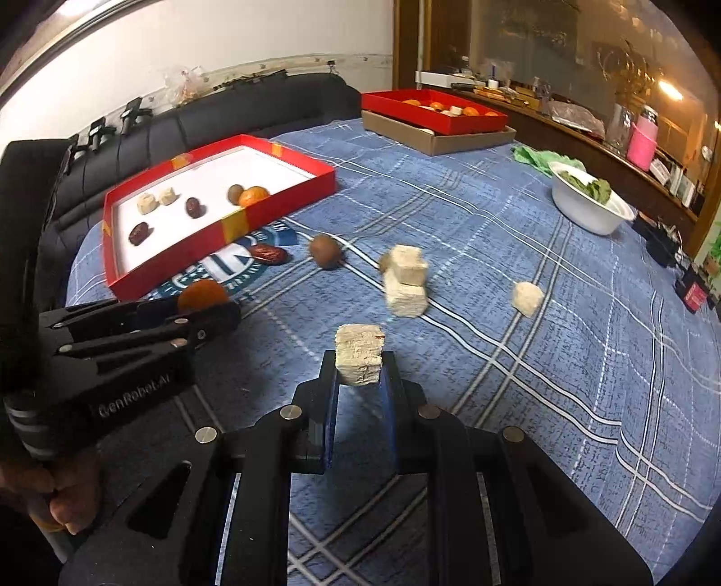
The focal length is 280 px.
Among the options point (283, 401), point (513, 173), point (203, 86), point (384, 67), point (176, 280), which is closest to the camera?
point (283, 401)

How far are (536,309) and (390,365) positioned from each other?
149 mm

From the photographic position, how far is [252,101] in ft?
3.14

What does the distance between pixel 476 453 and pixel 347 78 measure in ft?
5.58

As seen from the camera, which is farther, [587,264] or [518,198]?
[518,198]

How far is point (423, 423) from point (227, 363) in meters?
0.13

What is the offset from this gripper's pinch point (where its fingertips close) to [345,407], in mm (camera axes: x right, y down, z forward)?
(-7, 23, 9)

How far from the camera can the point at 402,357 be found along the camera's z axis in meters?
0.16

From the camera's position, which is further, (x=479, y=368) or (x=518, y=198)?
(x=518, y=198)

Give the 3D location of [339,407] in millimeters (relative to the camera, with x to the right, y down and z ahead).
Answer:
(-9, 60, 138)

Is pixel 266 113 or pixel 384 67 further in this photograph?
pixel 384 67

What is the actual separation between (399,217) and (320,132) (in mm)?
334

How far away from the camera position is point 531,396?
13.5 centimetres

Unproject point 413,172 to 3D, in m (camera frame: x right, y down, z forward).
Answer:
(0.074, -0.159, 0.332)

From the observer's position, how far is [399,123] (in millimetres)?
414

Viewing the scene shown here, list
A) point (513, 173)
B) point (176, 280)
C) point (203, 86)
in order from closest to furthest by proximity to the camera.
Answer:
point (176, 280)
point (513, 173)
point (203, 86)

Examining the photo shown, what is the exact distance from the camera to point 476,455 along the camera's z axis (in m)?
0.06

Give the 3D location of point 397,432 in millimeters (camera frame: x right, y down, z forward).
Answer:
(11, 38, 69)

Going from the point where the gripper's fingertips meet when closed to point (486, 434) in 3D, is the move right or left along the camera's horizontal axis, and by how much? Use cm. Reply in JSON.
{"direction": "right", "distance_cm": 3.7}

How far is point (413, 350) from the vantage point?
161 mm

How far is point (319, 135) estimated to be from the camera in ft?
1.49

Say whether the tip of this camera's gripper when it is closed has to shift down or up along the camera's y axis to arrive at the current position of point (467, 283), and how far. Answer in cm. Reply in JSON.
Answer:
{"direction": "up", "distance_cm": 4.5}

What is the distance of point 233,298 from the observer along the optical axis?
0.19m

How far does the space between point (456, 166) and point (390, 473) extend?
401mm

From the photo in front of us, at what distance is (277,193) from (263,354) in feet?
0.53

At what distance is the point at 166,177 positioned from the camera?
34.1cm

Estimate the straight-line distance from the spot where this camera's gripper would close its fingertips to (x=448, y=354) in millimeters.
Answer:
63
